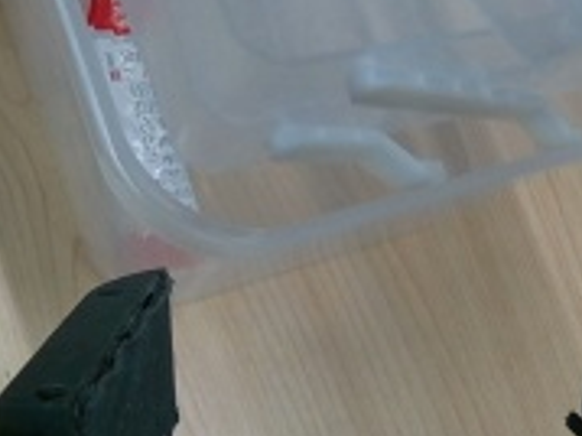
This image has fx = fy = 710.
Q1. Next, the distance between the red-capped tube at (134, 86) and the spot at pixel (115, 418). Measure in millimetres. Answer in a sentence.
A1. Measured in 3D, the distance from the red-capped tube at (134, 86) to the spot at pixel (115, 418) is 199 mm.

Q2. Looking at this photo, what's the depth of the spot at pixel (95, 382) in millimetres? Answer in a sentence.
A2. The distance between the lens and the spot at pixel (95, 382) is 74 mm.

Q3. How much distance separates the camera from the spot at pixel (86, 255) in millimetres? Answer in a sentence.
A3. The camera is separated from the spot at pixel (86, 255) by 251 mm.

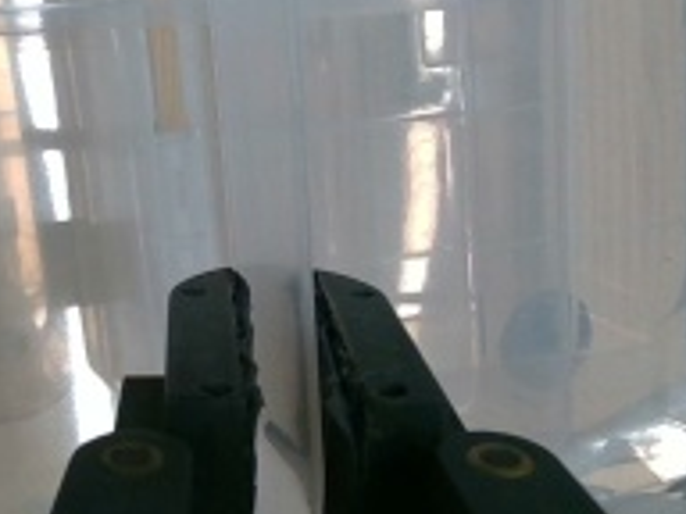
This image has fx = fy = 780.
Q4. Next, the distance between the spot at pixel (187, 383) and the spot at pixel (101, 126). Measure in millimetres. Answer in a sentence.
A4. Measured in 3D, the distance from the spot at pixel (187, 383) to the spot at pixel (101, 126) is 202 mm.

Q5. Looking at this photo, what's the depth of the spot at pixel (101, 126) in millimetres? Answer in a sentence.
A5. The distance between the lens and the spot at pixel (101, 126) is 261 mm.

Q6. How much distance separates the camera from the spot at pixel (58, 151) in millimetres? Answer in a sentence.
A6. The camera is separated from the spot at pixel (58, 151) by 254 mm.

